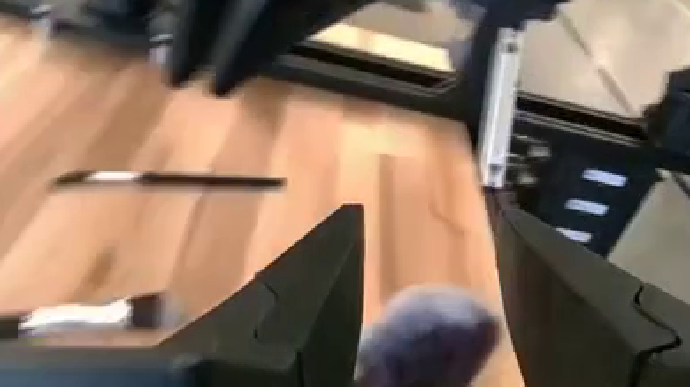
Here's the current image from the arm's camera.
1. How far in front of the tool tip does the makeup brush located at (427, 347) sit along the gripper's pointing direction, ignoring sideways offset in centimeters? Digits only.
5.7
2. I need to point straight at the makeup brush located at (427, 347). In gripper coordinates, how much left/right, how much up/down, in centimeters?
0.2 right, 7.3 down
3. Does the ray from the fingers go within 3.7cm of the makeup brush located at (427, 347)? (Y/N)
N
